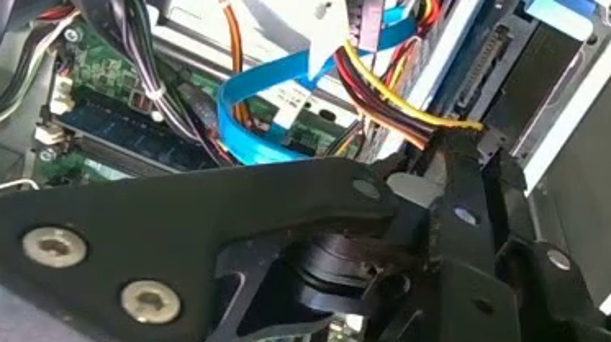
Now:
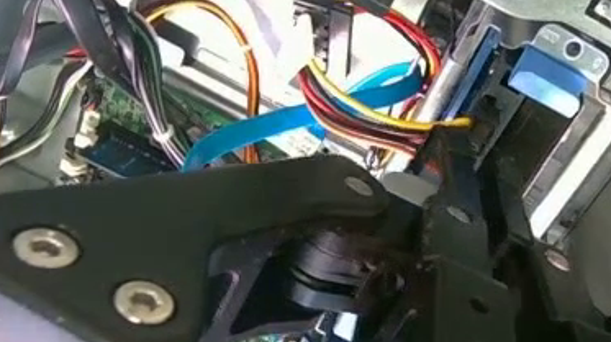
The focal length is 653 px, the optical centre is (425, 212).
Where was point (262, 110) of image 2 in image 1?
[245, 67]
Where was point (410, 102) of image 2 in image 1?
[403, 46]
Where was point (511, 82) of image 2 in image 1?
[526, 10]
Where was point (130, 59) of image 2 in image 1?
[120, 17]
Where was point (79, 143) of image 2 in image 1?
[55, 109]
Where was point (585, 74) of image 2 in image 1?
out of view
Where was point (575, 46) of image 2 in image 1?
out of view
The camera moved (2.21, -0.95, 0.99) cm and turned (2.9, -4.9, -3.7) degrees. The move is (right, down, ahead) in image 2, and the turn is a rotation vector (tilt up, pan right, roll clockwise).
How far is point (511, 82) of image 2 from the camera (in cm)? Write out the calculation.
In image 1: (526, 10)
Lens distortion: small
Corrected for the turn = (526, 10) rotated by (-2.9, 4.9, 3.7) degrees = (594, 51)
Shift in x = 594 − 511 = 83 px
Pixels from centre = 594 − 425 = 169 px
Depth = (focal length × move right − pixels from centre × move ahead) ÷ shift = (653 × 2.21 − 169 × 0.99) ÷ 83 = (1443.13 − 167.31) ÷ 83 = 1275.82 ÷ 83 = 15.4 cm
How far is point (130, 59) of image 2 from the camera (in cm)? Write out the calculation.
In image 1: (120, 17)
Lens distortion: small
Corrected for the turn = (120, 17) rotated by (-2.9, 4.9, 3.7) degrees = (201, 42)
Shift in x = 201 − 130 = 71 px
Pixels from centre = 201 − 425 = -224 px
Depth = (focal length × move right − pixels from centre × move ahead) ÷ shift = (653 × 2.21 − (-224) × 0.99) ÷ 71 = (1443.13 − (-221.76)) ÷ 71 = 1664.89 ÷ 71 = 23.4 cm
